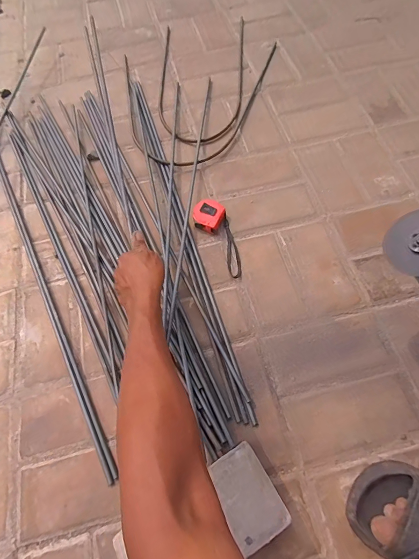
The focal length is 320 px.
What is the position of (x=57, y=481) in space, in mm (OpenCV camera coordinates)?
(-229, 304, 478)

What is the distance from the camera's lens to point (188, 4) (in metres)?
1.037

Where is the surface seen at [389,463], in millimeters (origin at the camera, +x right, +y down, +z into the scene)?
(254, 260, 449)

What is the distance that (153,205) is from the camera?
685 millimetres

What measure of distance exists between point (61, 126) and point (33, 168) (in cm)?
14.8

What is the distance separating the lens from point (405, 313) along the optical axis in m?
0.565

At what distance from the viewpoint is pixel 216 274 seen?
61.6cm

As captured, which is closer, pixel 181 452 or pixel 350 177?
pixel 181 452

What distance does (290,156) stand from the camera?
738 mm

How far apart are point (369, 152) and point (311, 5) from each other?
2.092ft

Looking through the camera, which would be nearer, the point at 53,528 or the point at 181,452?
the point at 181,452

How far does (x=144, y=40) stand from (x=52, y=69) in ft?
0.949

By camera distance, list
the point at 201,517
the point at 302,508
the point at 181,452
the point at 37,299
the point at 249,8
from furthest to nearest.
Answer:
the point at 249,8 → the point at 37,299 → the point at 302,508 → the point at 181,452 → the point at 201,517

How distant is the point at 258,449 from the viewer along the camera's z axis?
482mm

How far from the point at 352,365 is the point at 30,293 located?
60.9 centimetres

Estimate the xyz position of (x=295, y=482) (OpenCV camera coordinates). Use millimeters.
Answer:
(125, 296, 463)

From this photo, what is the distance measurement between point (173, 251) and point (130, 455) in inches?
16.88

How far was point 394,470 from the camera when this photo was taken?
442mm

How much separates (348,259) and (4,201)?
29.62 inches

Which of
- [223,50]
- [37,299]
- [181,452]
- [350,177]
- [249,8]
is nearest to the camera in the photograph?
[181,452]

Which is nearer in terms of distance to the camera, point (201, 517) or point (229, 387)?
point (201, 517)

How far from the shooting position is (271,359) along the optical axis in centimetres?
54.3

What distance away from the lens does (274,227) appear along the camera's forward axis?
25.84 inches
